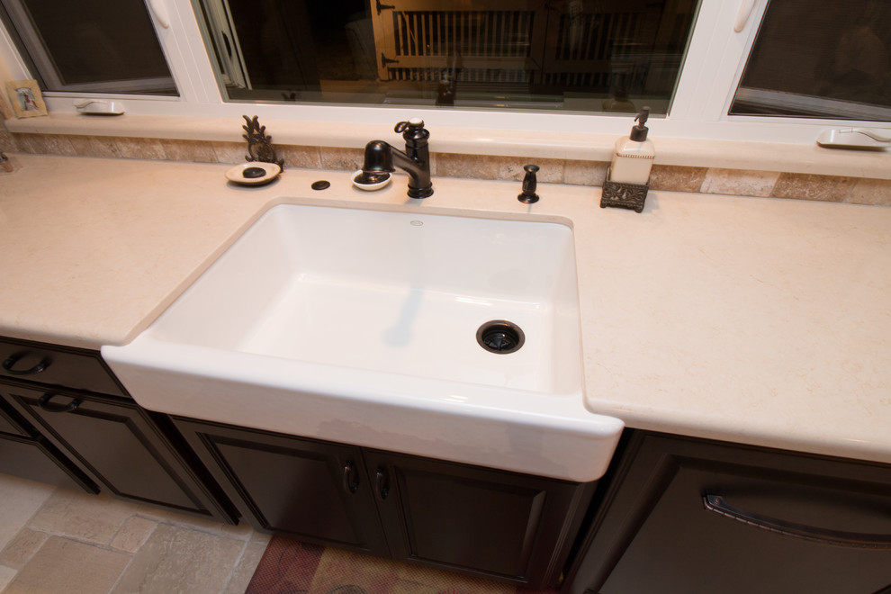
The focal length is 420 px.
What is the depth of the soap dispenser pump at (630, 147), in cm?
85.9
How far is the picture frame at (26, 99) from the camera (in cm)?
117.1
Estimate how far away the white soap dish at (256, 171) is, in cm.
104.4
